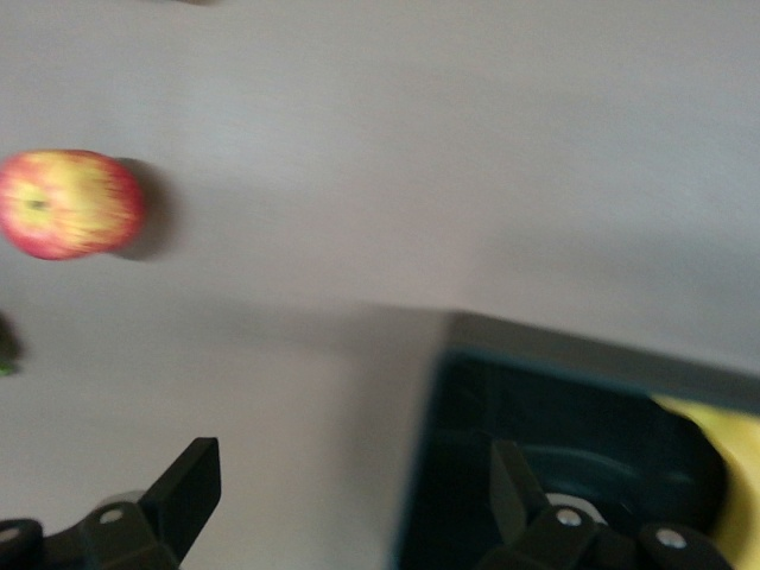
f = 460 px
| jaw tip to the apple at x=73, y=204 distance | 23 cm |
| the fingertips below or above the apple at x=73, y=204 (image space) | below |
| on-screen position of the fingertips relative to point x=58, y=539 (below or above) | above |
